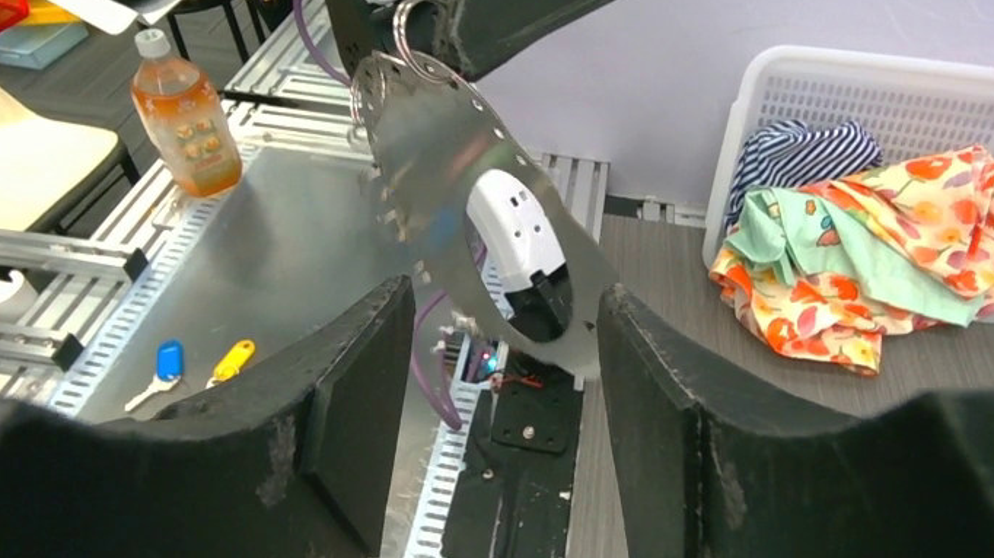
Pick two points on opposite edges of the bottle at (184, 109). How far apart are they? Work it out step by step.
Actual size ≈ 8.6 cm
Edge pixels: (145, 129), (217, 93)
Size in pixels = √((217 − 145)² + (129 − 93)²) = 80 px
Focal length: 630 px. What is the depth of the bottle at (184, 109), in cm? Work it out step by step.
Depth = focal length × actual size ÷ size in pixels = 630 × 8.6 ÷ 80 = 67.7 cm
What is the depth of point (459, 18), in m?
0.165
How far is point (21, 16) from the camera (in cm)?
246.9
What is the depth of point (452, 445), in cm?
57.4
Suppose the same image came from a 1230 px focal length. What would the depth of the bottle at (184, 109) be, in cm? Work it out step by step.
Depth = focal length × actual size ÷ size in pixels = 1230 × 8.6 ÷ 80 = 132.2 cm
